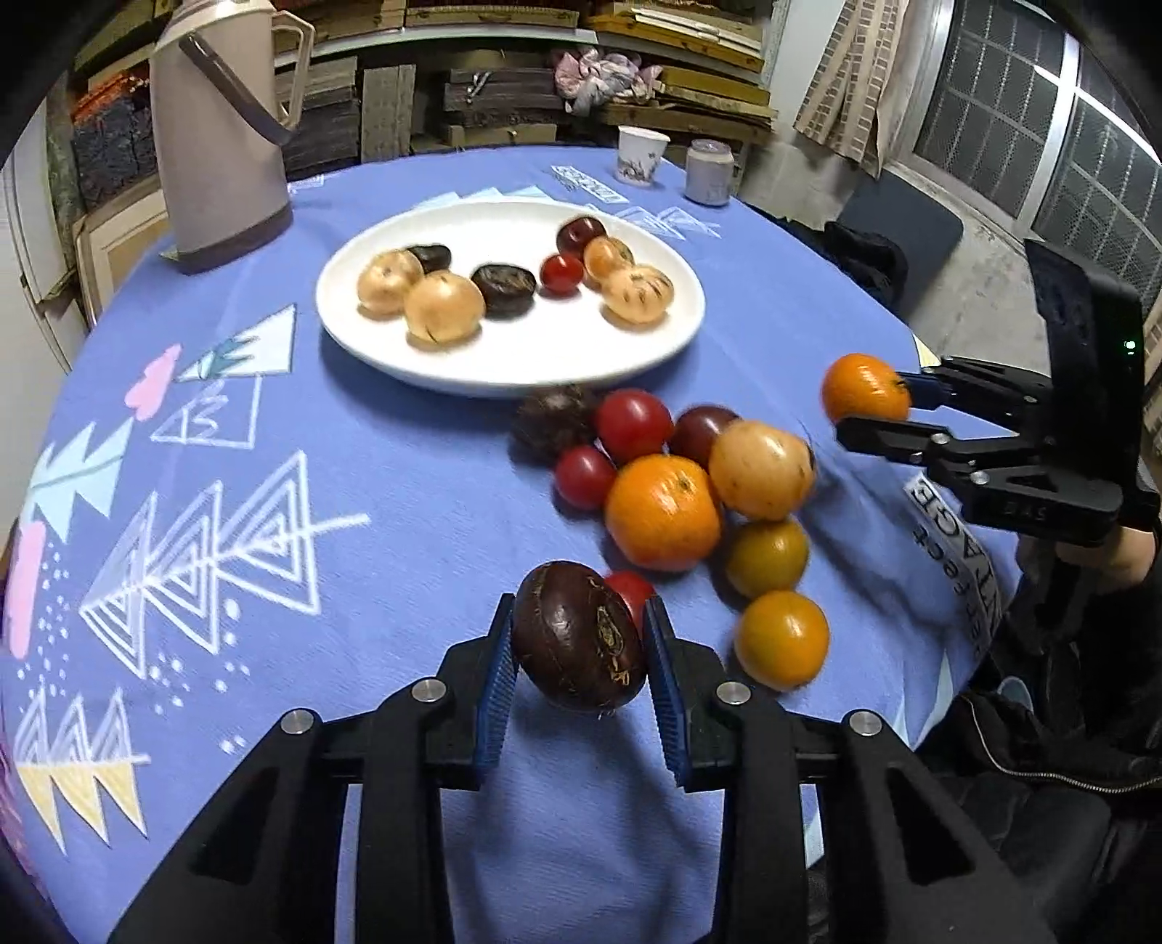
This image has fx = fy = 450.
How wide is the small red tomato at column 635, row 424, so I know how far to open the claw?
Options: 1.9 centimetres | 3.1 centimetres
3.1 centimetres

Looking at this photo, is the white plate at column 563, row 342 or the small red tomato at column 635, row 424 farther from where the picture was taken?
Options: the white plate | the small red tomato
the white plate

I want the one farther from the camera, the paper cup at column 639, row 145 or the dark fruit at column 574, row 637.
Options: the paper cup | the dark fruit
the paper cup

